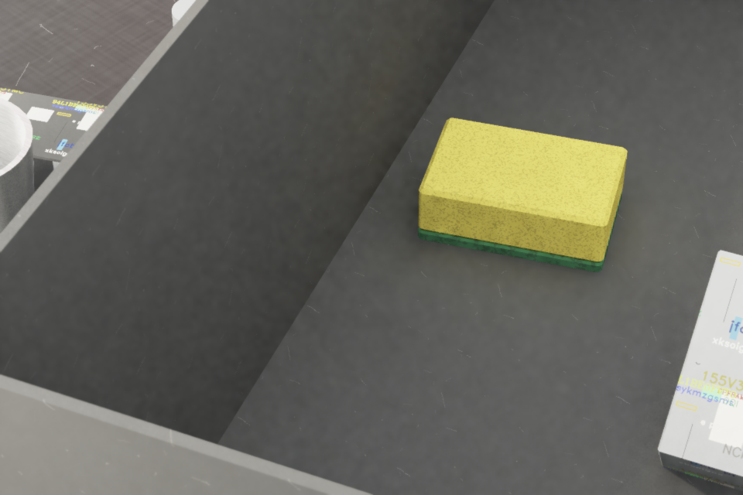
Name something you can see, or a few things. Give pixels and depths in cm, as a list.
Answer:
- sponge [522,194]: 83.5 cm

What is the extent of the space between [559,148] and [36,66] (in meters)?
0.299

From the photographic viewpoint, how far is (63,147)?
0.852 meters

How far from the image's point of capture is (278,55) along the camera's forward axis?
712 mm

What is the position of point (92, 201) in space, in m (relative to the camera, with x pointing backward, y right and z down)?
(-0.588, -0.093, -0.015)

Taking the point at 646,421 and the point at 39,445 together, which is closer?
the point at 39,445

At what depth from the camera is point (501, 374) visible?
794mm

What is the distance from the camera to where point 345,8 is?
0.773 metres

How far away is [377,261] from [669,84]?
0.684 feet

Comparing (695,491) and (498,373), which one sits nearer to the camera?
(695,491)

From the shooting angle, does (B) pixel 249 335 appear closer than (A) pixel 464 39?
Yes

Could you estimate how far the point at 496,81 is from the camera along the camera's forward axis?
0.951 m

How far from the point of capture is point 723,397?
723 millimetres

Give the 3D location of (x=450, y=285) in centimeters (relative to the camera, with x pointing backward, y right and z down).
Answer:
(-83.7, 3.7, 1.8)

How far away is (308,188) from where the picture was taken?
789 millimetres

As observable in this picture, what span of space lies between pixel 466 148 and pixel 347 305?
0.100 m

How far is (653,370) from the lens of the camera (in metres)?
0.796

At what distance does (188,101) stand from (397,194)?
0.258 metres
